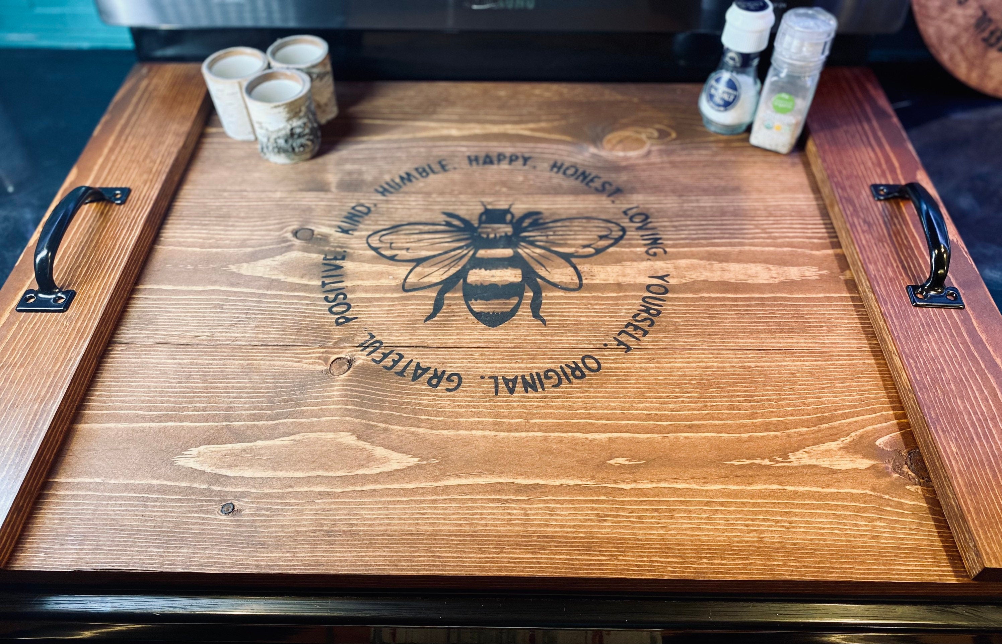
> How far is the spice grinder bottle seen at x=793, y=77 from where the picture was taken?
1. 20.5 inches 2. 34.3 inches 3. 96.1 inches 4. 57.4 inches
2
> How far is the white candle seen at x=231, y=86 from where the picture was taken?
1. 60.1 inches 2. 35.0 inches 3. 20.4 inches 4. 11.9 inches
2
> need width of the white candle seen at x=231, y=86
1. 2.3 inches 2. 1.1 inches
1
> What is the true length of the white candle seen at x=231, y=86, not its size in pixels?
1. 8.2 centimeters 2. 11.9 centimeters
1
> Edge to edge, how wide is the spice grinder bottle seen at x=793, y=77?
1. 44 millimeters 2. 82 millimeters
1
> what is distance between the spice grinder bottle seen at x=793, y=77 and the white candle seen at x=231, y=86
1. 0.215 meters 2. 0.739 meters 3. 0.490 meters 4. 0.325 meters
3
